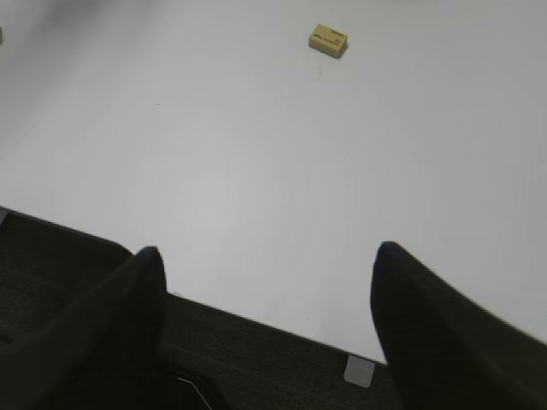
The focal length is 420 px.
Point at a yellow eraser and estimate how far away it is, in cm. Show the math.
Pixel: (326, 38)
Edge pixels: (312, 33), (345, 48)
Size in pixels = √((345 − 312)² + (48 − 33)²) = 36 px
Actual size ≈ 3.4 cm
Distance = focal length × actual size ÷ size in pixels = 420 × 3.4 ÷ 36 = 39.7 cm
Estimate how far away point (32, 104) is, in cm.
37.7
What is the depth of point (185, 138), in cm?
36.2
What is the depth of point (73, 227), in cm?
33.0
